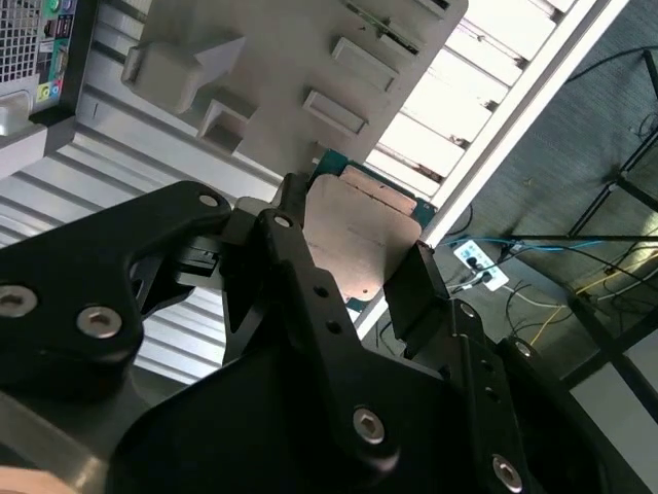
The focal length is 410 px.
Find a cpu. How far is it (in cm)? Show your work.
Position in the image: (363, 228)
Endpoints: (306, 196), (399, 265)
Span in pixels = √((399 - 306)² + (265 - 196)²) = 116 px
Actual span ≈ 4.4 cm
Distance from the camera = focal length · actual span / span in pixels = 410 · 4.4 / 116 = 15.6 cm
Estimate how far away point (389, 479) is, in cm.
6.3
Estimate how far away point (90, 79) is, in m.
0.36
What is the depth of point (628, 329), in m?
1.50
